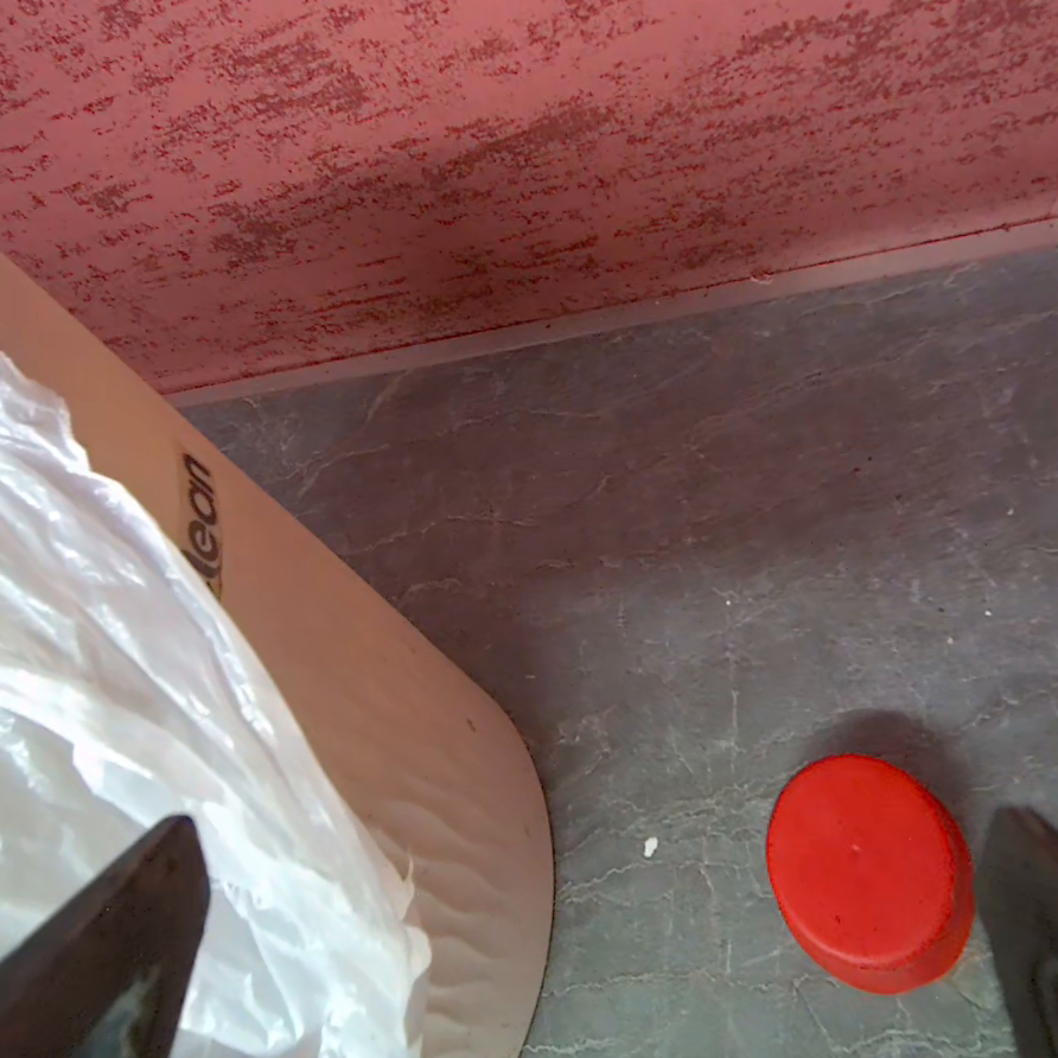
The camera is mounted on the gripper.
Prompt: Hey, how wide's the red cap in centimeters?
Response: 6.7 centimeters

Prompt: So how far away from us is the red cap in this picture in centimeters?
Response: 28.0 centimeters

